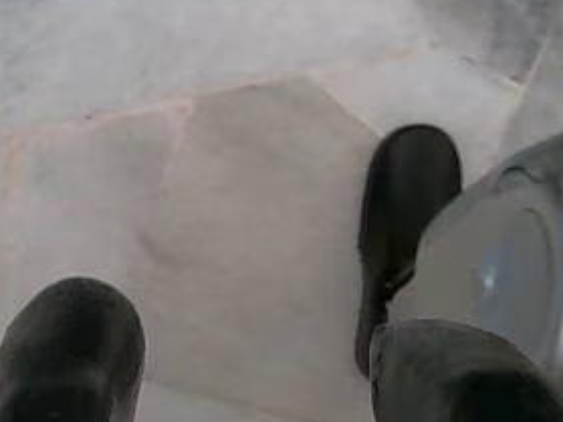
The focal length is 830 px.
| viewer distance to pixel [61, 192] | 23.8in. |
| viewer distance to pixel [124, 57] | 23.7in. |
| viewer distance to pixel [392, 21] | 23.9in. |
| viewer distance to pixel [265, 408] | 24.5in. |
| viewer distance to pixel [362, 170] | 24.2in. |
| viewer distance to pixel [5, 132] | 23.7in. |
